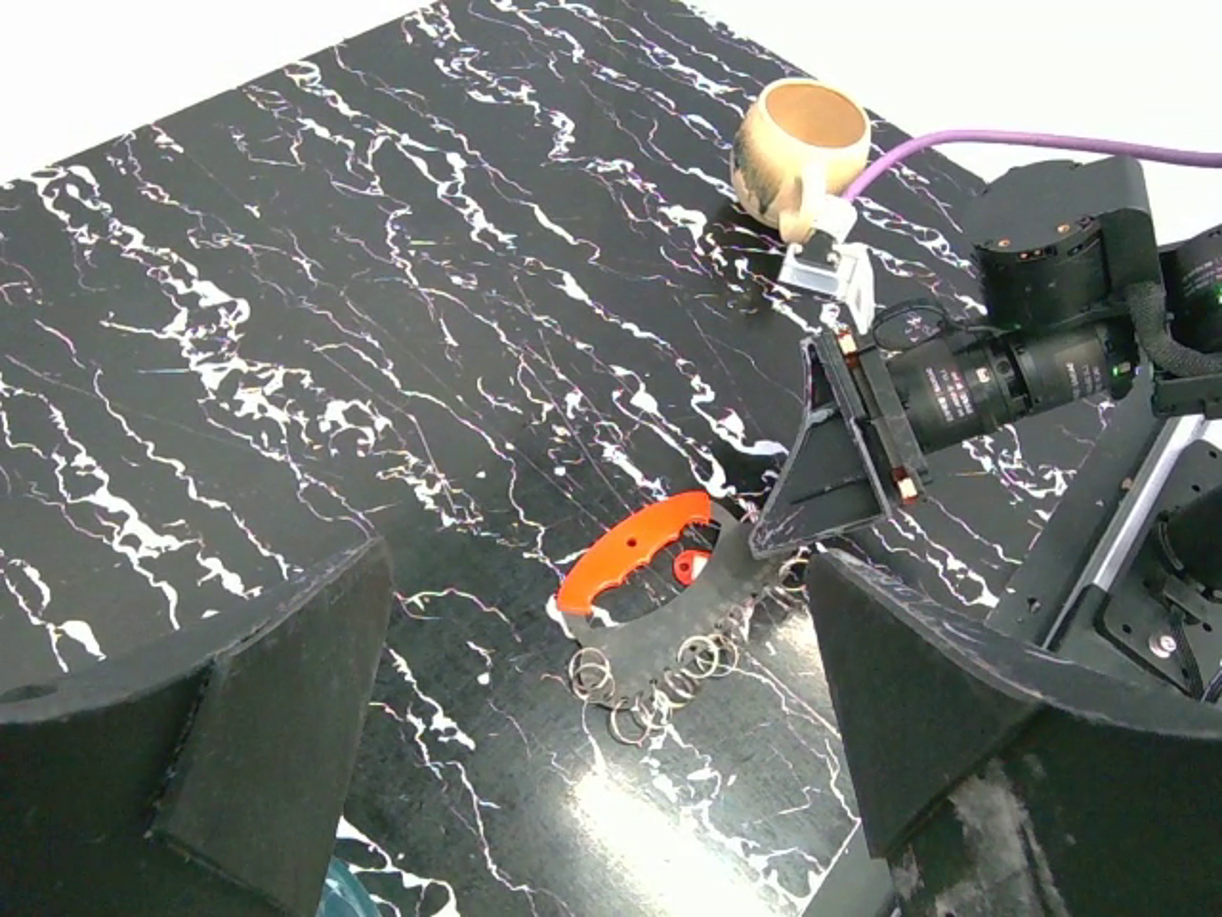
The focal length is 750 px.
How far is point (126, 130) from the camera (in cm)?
57.4
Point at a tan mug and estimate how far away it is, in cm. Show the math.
Location: (799, 151)
Edge pixels: (749, 211), (841, 92)
Size in pixels = sqrt((841 - 749)^2 + (211 - 92)^2) = 150 px
Physical size ≈ 11.2 cm
Distance from the camera = focal length * physical size / size in pixels = 750 * 11.2 / 150 = 56.0 cm
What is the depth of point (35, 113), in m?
0.525
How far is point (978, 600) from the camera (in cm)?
46.4
